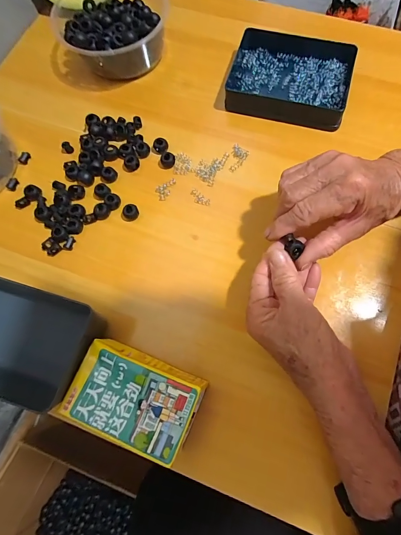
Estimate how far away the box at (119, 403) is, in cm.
26.4
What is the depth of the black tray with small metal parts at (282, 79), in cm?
37.3
